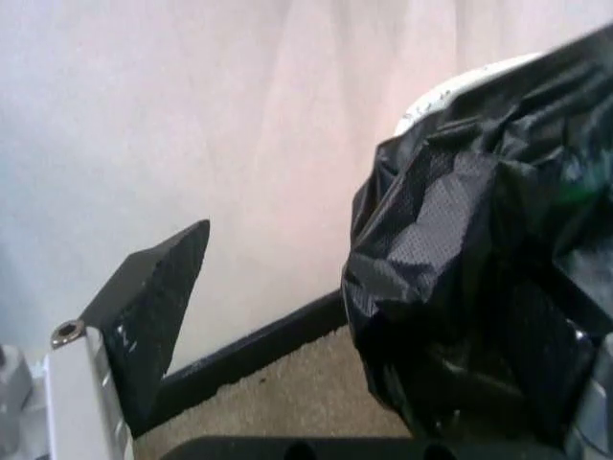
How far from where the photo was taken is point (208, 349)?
422 mm

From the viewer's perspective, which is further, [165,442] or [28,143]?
[165,442]

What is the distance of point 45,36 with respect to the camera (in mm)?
248

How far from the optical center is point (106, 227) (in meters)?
0.319

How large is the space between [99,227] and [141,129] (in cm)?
9.1

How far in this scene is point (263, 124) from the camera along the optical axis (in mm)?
333

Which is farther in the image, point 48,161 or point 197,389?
point 197,389

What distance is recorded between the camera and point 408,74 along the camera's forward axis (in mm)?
368

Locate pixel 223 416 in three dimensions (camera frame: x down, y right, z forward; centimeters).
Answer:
(18.7, -10.9, 41.6)

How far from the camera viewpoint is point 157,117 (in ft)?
0.974

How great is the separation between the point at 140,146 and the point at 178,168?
0.038 meters

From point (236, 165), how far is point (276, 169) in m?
0.046

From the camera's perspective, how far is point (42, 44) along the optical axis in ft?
0.820

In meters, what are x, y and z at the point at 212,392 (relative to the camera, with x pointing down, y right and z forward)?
(0.171, -0.131, 0.436)

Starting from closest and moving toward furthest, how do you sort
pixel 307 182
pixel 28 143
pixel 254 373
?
pixel 28 143 < pixel 307 182 < pixel 254 373

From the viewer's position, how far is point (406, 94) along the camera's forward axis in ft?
1.236

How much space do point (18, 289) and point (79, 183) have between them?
11.0 centimetres

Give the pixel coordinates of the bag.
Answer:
(479, 277)
